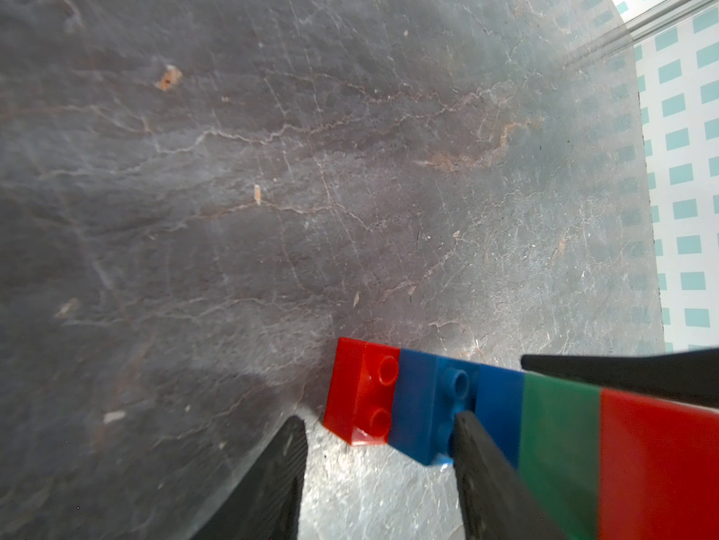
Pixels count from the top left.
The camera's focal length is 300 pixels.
gripper advance to level with the red lego brick at pixel <365, 372> (centimetres): 1.5
the blue lego brick at pixel <437, 381> distance (gripper tips) (centimetres): 2.5
fingertip aim correction toward the red lego brick at pixel <365, 372> (centimetres; use signs: + is right and down): [-0.3, -0.9]
